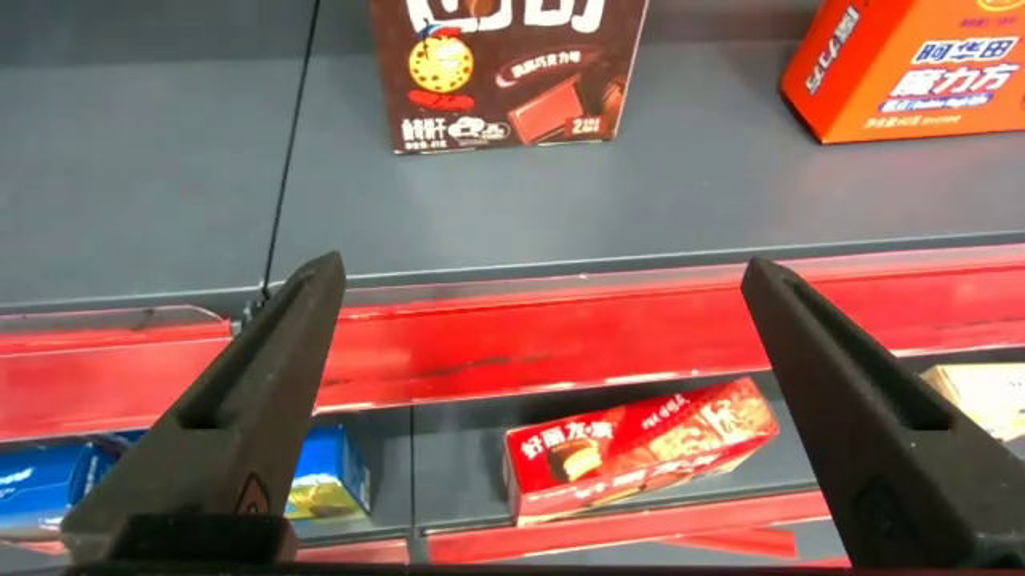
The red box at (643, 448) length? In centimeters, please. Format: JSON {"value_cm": 23.9}
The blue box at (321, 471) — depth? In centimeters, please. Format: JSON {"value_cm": 42.9}
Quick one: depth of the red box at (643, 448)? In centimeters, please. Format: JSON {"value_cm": 45.4}
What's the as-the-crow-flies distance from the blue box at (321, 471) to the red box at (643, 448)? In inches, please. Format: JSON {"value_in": 10.7}
